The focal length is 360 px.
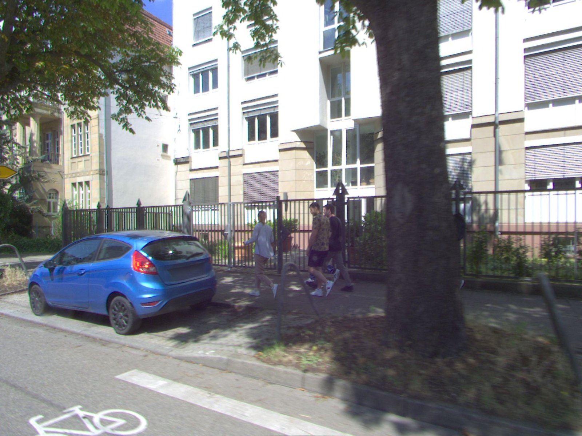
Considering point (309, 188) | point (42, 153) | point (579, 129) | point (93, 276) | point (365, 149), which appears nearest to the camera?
point (93, 276)

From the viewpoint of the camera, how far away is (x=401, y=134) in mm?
3580

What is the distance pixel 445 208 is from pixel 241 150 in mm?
15381

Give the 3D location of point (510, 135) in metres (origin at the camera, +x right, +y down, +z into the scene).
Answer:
(7.45, -2.69, 11.87)

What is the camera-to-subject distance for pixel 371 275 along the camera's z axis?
27.0 feet

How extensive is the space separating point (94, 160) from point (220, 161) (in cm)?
1150

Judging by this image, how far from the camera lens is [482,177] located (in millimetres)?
12296

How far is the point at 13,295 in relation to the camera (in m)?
8.58

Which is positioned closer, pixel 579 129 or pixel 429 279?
pixel 429 279

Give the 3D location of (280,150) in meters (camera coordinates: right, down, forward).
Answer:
(-0.44, -3.00, 16.77)

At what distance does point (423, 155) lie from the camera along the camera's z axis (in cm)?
345

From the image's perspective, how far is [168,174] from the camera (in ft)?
96.0

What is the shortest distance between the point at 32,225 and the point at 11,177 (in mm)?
18458

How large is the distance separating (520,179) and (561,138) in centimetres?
163

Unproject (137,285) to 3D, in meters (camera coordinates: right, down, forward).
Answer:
(-2.19, 0.93, 5.18)

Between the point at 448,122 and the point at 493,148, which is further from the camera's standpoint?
the point at 493,148

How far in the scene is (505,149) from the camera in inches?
470

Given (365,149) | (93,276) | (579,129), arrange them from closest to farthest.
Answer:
(93,276)
(579,129)
(365,149)

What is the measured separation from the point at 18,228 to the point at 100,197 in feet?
20.1

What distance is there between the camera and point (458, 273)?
3530 mm

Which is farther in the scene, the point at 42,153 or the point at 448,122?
the point at 42,153

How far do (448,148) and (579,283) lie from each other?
6421 mm

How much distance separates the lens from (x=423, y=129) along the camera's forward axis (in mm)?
3480
